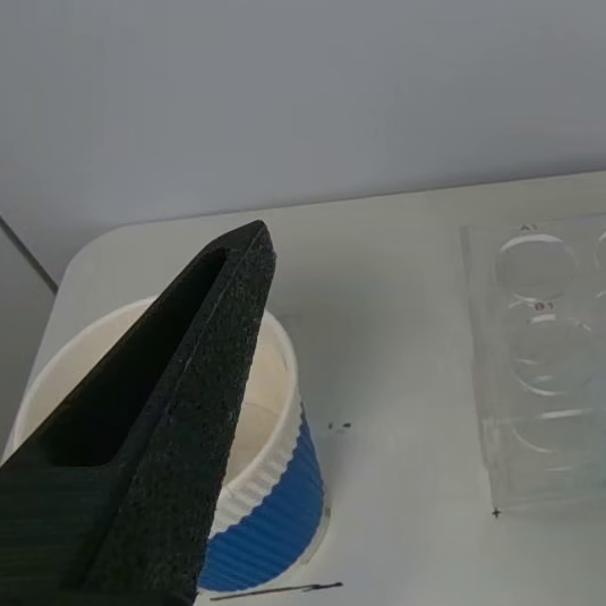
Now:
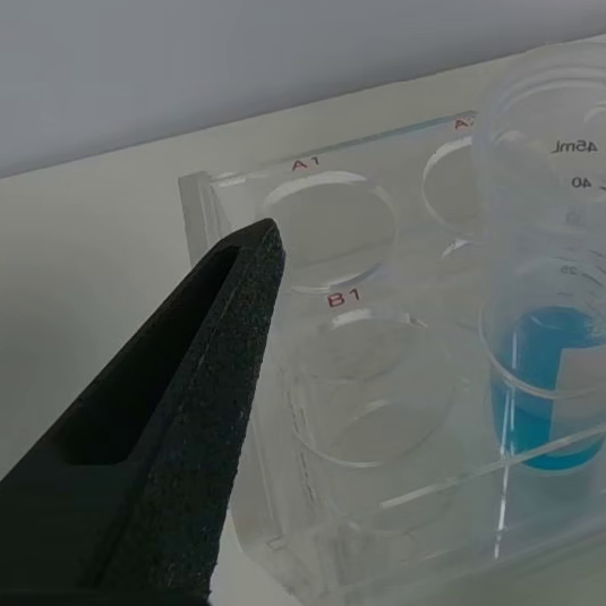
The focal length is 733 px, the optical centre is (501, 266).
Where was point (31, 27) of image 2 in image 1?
[365, 115]
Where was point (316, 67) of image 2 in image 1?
[528, 156]
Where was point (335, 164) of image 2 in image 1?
[548, 230]
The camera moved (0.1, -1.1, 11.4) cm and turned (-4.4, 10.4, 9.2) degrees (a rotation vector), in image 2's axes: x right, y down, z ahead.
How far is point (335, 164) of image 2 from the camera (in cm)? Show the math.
Same point in image 1: (548, 230)
Lens distortion: small
Without the rotation = (548, 230) rotated by (4.4, -10.4, -9.2) degrees = (404, 177)
Parallax in x = 404 - 335 = 69 px
Pixels from centre = 404 - 501 = -97 px
Depth = (focal length × move right - pixels from centre × move ahead) / parallax = (733 × 0.1 - (-97) × 11.4) / 69 = (73.3 - (-1105.8)) / 69 = 1179.1 / 69 = 17.1 cm
